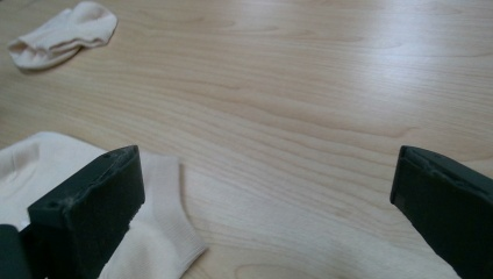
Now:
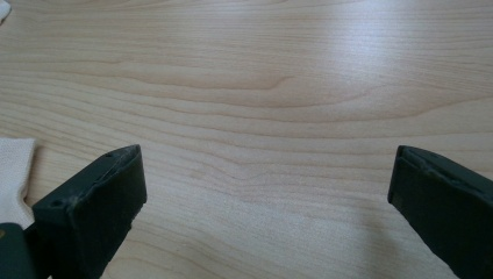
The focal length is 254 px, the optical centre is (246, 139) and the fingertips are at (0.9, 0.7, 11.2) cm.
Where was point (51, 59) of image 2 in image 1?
[169, 76]
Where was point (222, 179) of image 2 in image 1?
[368, 221]
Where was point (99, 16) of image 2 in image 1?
[207, 38]
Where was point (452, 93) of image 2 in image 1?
out of view
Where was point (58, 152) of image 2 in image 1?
[198, 172]
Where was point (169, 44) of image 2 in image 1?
[285, 77]
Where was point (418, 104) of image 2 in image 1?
out of view
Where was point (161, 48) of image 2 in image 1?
[278, 79]
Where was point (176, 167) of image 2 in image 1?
[320, 203]
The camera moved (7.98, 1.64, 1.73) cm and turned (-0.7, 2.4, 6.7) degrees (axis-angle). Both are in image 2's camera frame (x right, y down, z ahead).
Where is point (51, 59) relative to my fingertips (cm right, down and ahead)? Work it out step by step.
Same point in image 1: (169, 76)
Lens distortion: small
Corrected for the turn = (169, 76) rotated by (0.7, -2.4, -6.7) degrees = (150, 82)
Parallax in x = 150 − 51 = 99 px
Pixels from centre = 150 − 246 = -96 px
Depth = (focal length × move right − pixels from centre × move ahead) / parallax = (254 × 7.98 − (-96) × 1.73) / 99 = (2026.92 − (-166.08)) / 99 = 2193 / 99 = 22.2 cm
Right of the camera ≈ -17.2 cm
Down from the camera ≈ -7.0 cm
Offset = (right, down, depth) − fingertips = (-17.2, -7.0, 22.2) − (0.9, 0.7, 11.2) = (-18.1, -7.7, 11.0) cm
Between the fingers? no
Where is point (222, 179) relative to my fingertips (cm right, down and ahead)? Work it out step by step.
Same point in image 1: (368, 221)
Lens distortion: small
Corrected for the turn = (368, 221) rotated by (0.7, -2.4, -6.7) degrees = (363, 202)
Parallax in x = 363 − 222 = 141 px
Pixels from centre = 363 − 246 = 117 px
Depth = (focal length × move right − pixels from centre × move ahead) / parallax = (254 × 7.98 − 117 × 1.73) / 141 = (2026.92 − 202.41) / 141 = 1824.51 / 141 = 12.9 cm
Right of the camera = (x − centre x) × depth / focal length = (222 − 246) × 12.9 / 254 = -1.2 cm
Down from the camera = (y − centre y) × depth / focal length = (179 − 139) × 12.9 / 254 = 2.0 cm
Offset = (right, down, depth) − fingertips = (-1.2, 2.0, 12.9) − (0.9, 0.7, 11.2) = (-2.1, 1.3, 1.7) cm
Between the fingers? no
